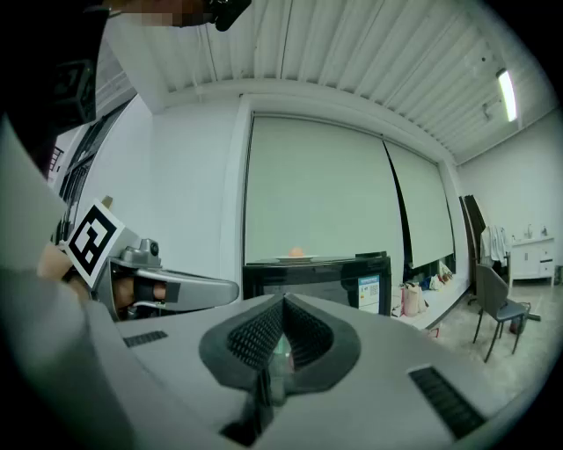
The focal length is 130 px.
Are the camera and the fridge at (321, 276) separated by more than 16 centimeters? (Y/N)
Y
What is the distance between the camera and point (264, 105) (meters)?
The camera is 1.251 meters from point (264, 105).
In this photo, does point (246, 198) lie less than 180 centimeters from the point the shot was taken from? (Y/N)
Y
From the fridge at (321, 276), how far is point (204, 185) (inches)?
Somewhere around 41.8 inches.
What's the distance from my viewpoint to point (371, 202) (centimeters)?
It's 129.9 centimeters away.
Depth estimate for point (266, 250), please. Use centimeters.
105.5 centimeters.
